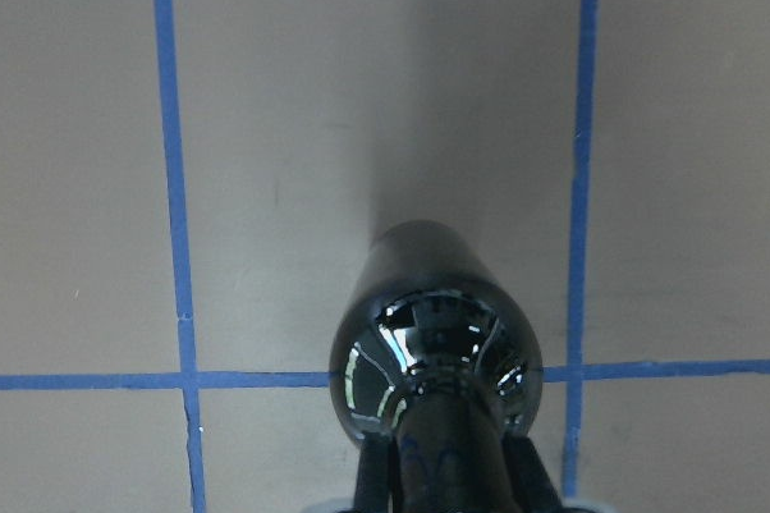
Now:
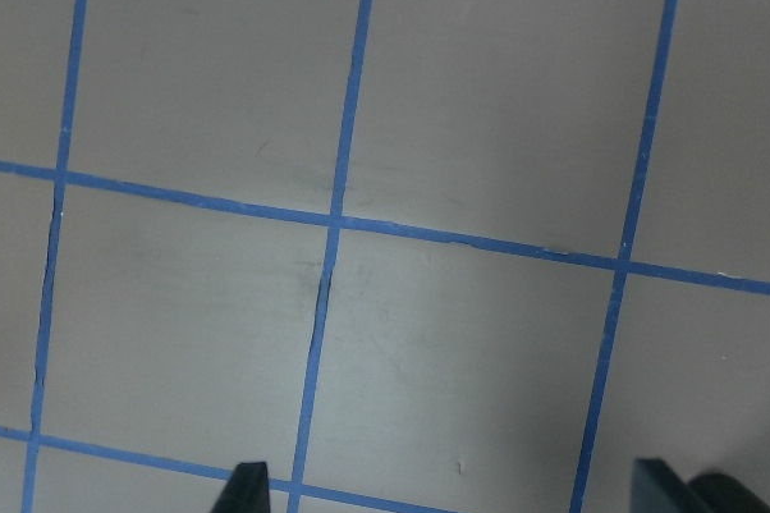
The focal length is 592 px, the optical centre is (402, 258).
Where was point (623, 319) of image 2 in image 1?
out of view
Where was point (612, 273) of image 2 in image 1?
out of view
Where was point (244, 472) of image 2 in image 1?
on the gripper
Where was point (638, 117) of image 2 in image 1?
out of view
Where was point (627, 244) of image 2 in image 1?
out of view
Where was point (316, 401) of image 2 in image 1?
out of view
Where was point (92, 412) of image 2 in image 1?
out of view
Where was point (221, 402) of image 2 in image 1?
out of view
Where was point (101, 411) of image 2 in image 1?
out of view
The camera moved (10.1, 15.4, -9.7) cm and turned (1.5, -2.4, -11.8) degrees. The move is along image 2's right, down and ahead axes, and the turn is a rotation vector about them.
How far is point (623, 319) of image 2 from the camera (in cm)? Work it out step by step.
In image 1: out of view, so can't triangulate
Depth ≈ 48.9 cm
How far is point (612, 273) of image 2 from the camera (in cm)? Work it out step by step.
In image 1: out of view, so can't triangulate
Depth ≈ 48.6 cm
